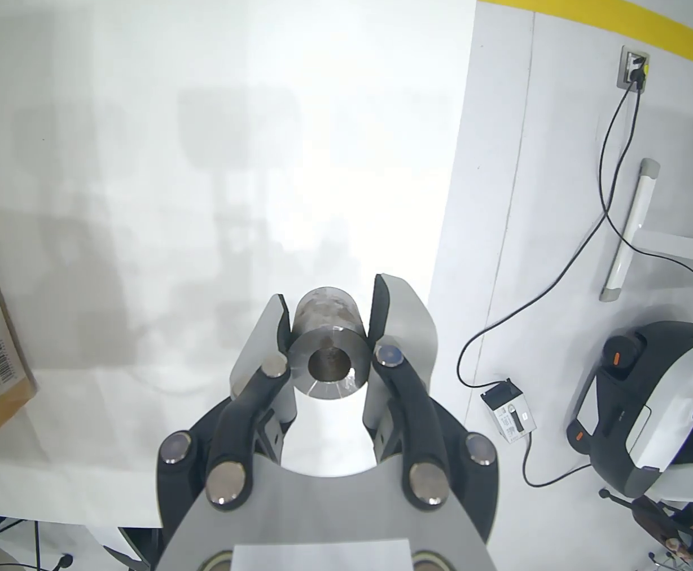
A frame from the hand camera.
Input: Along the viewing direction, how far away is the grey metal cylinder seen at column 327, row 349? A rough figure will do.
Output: About 11 cm.
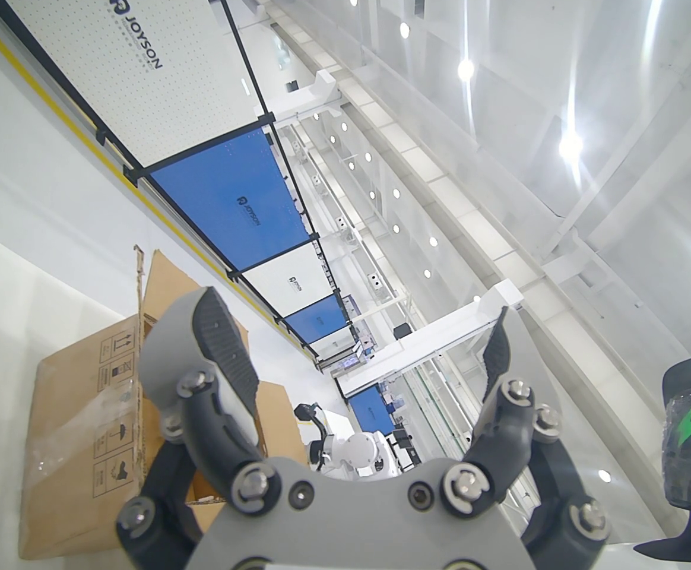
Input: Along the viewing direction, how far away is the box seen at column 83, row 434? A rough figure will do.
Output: About 30 cm.
